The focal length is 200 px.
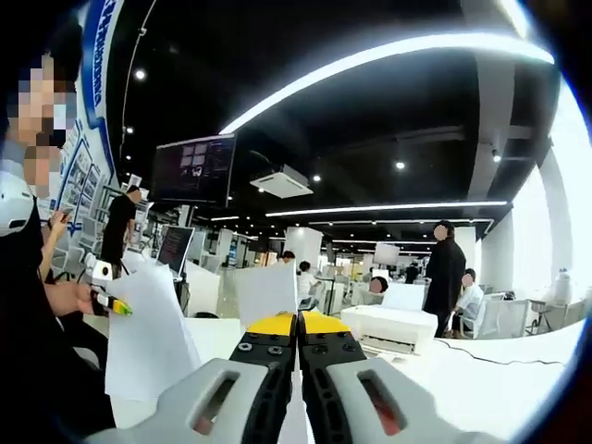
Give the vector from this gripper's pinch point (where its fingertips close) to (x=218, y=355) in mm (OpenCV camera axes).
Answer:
(-240, 328, 313)

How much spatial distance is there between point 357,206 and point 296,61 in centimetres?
347.1

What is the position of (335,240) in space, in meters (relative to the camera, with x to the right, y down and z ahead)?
(1.158, 0.493, 5.818)

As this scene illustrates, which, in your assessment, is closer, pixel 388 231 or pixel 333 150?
pixel 333 150

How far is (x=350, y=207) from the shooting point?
450.4 centimetres

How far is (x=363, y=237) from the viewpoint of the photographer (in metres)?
5.75

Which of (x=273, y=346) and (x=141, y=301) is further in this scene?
(x=141, y=301)

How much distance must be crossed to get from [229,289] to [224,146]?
181.51 inches

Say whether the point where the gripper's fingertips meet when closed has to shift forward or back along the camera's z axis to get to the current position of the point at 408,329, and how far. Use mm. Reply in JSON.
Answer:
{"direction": "forward", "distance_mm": 465}

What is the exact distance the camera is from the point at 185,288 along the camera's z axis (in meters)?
0.87

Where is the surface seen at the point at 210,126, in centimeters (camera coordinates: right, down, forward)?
(-139.6, -158.8, 262.7)

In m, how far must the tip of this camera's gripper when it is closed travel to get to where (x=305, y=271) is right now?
3.36

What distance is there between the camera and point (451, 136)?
1917 millimetres

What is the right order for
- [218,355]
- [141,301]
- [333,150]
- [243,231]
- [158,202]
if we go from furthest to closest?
[243,231] → [333,150] → [158,202] → [218,355] → [141,301]

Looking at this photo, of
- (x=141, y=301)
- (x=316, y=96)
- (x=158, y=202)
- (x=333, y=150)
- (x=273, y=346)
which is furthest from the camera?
(x=333, y=150)

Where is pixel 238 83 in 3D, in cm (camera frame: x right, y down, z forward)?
(-72.4, -173.5, 185.3)

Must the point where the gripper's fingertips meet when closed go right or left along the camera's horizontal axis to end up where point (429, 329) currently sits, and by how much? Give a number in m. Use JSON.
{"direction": "right", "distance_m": 0.478}

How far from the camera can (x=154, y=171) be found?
90.5 centimetres

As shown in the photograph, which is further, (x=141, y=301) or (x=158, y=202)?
(x=158, y=202)

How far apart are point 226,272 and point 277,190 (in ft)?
8.55

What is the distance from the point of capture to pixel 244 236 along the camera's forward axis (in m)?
5.24

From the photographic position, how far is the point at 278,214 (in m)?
5.39

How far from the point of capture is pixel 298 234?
560.7cm

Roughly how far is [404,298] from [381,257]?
95.32 inches

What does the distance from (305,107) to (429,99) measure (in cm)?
161.9

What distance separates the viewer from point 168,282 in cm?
34.4

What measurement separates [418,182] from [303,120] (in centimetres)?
254.0
